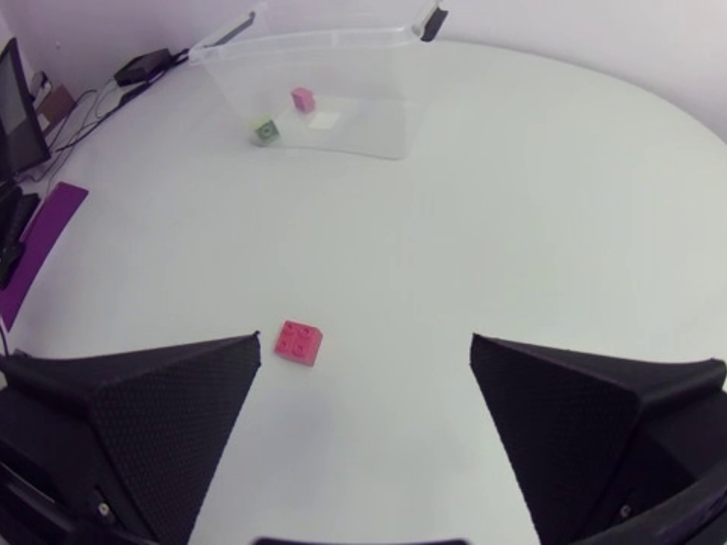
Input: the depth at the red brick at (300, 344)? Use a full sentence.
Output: The red brick at (300, 344) is at a depth of 28.3 cm.
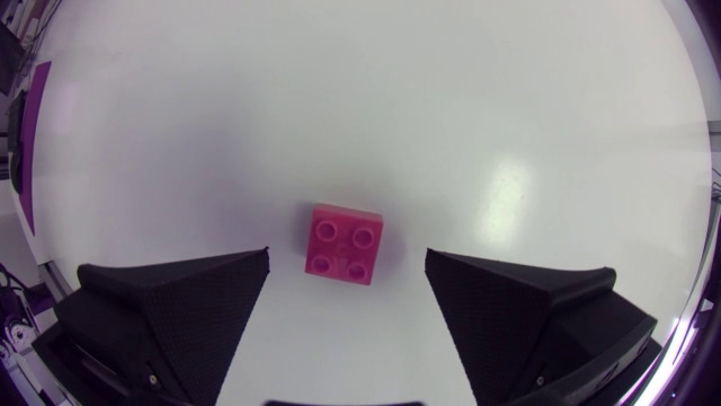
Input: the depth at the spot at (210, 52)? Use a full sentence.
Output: The spot at (210, 52) is at a depth of 12.9 cm.
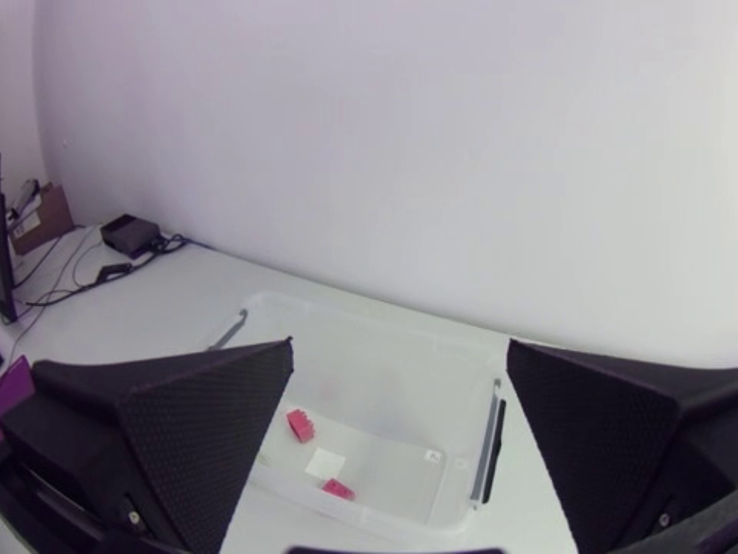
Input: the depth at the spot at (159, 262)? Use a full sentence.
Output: The spot at (159, 262) is at a depth of 79.5 cm.
